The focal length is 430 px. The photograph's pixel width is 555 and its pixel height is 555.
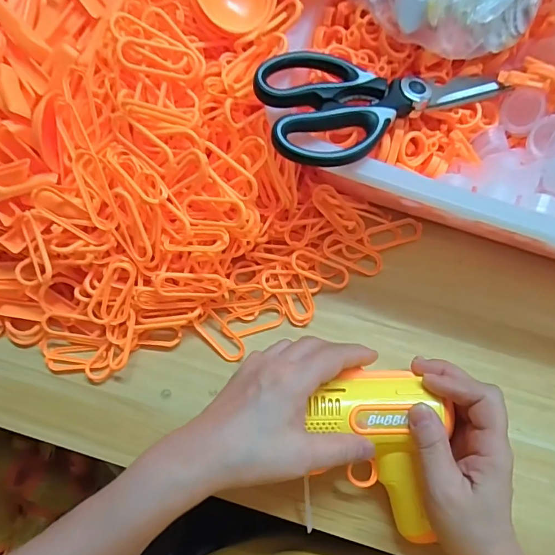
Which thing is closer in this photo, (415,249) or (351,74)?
(351,74)

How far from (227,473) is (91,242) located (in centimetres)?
20.3

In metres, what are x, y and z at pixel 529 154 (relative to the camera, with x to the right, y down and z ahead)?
(0.197, -0.091, 0.346)

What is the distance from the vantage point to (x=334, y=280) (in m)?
0.369

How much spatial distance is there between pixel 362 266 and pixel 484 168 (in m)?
0.117

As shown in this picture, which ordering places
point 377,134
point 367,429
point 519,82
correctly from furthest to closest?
point 519,82 → point 377,134 → point 367,429

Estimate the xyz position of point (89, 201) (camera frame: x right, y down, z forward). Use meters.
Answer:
(-0.133, -0.049, 0.326)

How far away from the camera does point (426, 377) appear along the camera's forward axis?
28.3cm

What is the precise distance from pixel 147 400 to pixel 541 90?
382 mm

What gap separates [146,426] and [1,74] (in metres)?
0.279

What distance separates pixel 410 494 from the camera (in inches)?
10.84

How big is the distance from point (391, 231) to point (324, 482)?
0.722 ft

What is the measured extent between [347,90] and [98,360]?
281 millimetres

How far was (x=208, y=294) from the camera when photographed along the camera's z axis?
1.156ft

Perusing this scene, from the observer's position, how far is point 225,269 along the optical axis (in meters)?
0.361

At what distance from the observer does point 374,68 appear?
0.347 metres

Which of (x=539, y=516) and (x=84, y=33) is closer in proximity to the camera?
(x=539, y=516)

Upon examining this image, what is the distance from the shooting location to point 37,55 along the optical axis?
35.4cm

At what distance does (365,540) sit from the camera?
0.977ft

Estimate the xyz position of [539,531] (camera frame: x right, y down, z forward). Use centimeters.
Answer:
(20.6, 19.9, 29.4)

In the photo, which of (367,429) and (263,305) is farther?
(263,305)

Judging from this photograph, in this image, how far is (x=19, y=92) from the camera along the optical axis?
34.6cm

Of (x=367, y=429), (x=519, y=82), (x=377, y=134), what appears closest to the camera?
(x=367, y=429)
